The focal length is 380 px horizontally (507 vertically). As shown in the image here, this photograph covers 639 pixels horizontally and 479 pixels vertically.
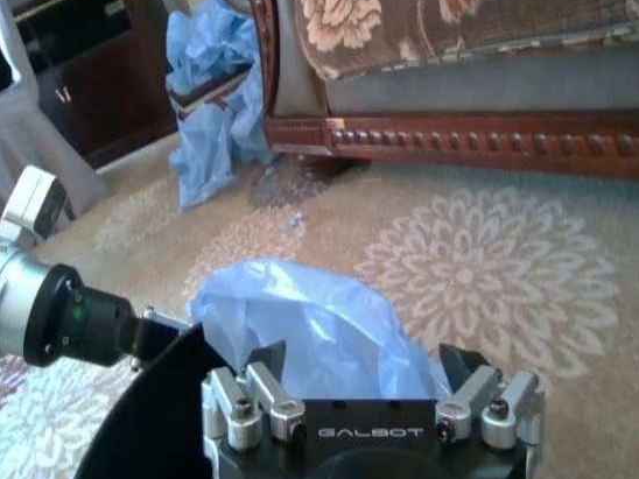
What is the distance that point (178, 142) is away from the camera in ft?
5.90

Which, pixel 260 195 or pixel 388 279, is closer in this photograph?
pixel 388 279

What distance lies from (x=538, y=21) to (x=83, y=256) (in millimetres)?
1357

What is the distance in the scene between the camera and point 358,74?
72.4 cm

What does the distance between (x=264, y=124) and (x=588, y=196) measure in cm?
79.2

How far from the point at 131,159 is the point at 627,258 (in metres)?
1.93

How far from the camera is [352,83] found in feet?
2.72

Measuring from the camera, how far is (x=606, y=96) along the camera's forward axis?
538 mm

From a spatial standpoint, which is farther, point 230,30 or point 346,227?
point 230,30

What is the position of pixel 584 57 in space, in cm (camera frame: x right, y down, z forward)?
(38.9, -20.0, 53.2)

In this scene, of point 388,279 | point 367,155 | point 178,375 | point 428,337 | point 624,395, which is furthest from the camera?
point 367,155

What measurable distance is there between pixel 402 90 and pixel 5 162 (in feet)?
4.90

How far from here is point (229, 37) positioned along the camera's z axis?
1382mm

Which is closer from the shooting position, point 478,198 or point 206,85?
point 478,198

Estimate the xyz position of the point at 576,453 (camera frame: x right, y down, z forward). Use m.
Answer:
(0.298, 0.187, 0.425)

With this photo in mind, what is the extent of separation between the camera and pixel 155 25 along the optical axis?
2.01m

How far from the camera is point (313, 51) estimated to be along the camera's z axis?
759 mm

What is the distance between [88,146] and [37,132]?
0.59 meters

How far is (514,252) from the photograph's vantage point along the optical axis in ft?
2.15

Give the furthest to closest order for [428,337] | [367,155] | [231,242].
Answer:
1. [231,242]
2. [367,155]
3. [428,337]

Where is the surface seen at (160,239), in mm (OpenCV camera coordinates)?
(-479, 0, 1169)

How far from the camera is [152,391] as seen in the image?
0.32 metres

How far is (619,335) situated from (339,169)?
73.1 centimetres
